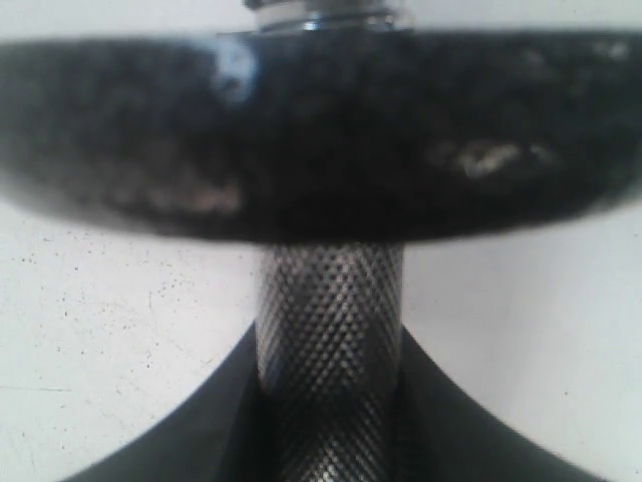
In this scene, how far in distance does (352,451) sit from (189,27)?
0.125m

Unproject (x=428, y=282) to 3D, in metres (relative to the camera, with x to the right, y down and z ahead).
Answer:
(0.034, 0.020, 0.152)

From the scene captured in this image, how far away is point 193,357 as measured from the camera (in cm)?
15.5

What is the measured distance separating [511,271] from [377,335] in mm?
80

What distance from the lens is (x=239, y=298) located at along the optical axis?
0.500ft

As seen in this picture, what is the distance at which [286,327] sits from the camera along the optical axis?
8.4 cm

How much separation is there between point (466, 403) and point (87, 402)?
13.1 centimetres

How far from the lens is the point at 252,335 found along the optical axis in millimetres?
101

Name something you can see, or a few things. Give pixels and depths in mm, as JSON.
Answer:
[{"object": "dumbbell bar", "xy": [330, 331], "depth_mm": 83}]

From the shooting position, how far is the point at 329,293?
0.271ft

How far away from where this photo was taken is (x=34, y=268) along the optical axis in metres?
0.156

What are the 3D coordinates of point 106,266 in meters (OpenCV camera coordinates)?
(-0.066, 0.015, 0.155)

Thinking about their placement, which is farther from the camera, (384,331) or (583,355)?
(583,355)

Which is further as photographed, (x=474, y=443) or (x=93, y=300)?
(x=93, y=300)

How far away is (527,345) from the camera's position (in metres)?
0.151

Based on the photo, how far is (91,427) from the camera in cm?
16.1

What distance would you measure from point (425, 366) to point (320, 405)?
0.84 inches

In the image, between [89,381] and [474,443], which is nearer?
[474,443]
